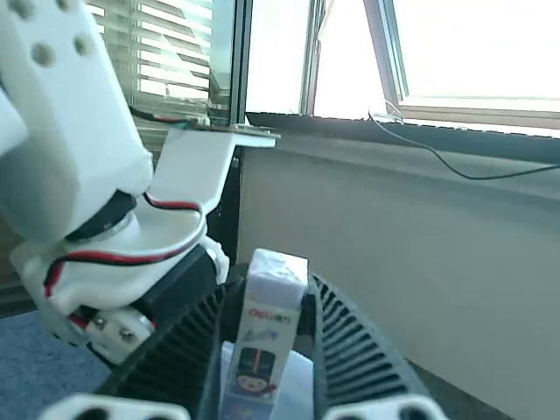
**i need the depth for pixel (422, 310)
Roughly is fine. Use a full sentence.**
Pixel (422, 310) lies at roughly 487 mm from the camera.

**i need the depth for pixel (255, 175)
Roughly is fine. Use a full sentence.**
Pixel (255, 175) lies at roughly 733 mm from the camera.

**i need the depth for pixel (38, 70)
Roughly is fine. Use a full sentence.**
Pixel (38, 70) lies at roughly 90 mm from the camera.

**i need the depth for pixel (512, 234)
Roughly is fine. Use a full sentence.**
Pixel (512, 234) lies at roughly 402 mm from the camera.

**i need the depth for pixel (118, 255)
Roughly is fine. Use a full sentence.**
Pixel (118, 255) lies at roughly 115 mm from the camera.

**i need the depth for pixel (487, 405)
Roughly is fine. Use a full sentence.**
Pixel (487, 405) lies at roughly 431 mm from the camera.

